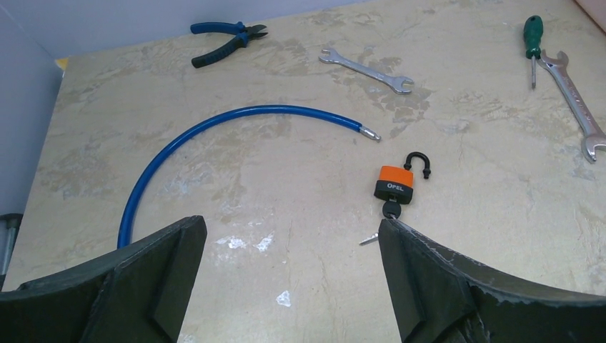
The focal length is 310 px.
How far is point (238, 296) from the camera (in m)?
0.351
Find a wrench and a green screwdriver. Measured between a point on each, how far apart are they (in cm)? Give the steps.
Wrench: pixel (392, 81), depth ≈ 49.6 cm
Green screwdriver: pixel (533, 26), depth ≈ 51.6 cm
Offset in the image plane ≈ 26.6 cm
Depth offset = 51.6 - 49.6 = 2.0 cm
Total distance = √(offset in the image plane² + depth offset²) = √(26.6² + 2.0²) = 26.7 cm
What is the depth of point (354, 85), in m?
0.503
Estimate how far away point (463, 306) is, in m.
0.071
